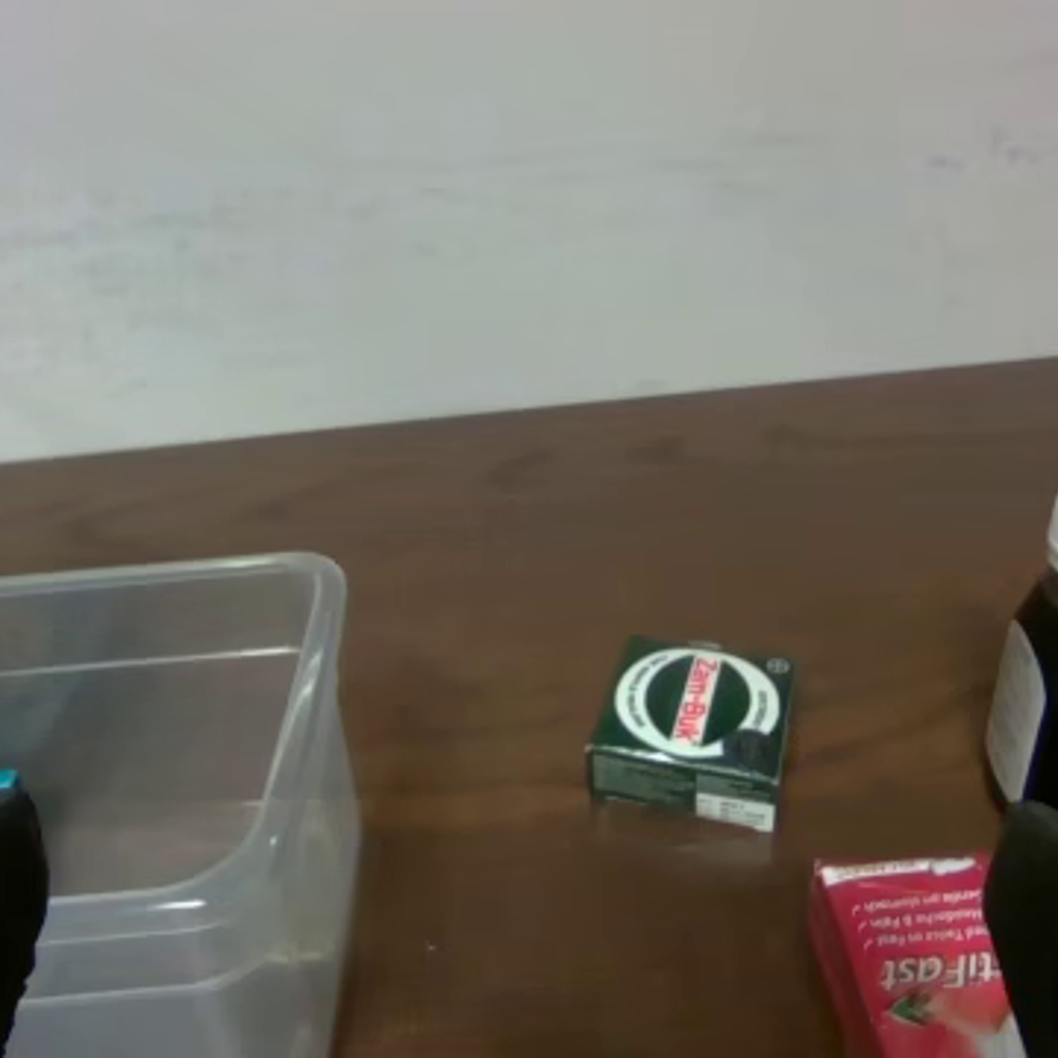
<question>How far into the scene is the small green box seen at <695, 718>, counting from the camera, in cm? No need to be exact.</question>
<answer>around 32 centimeters</answer>
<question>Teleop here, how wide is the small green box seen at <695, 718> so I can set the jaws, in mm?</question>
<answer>around 60 millimeters</answer>
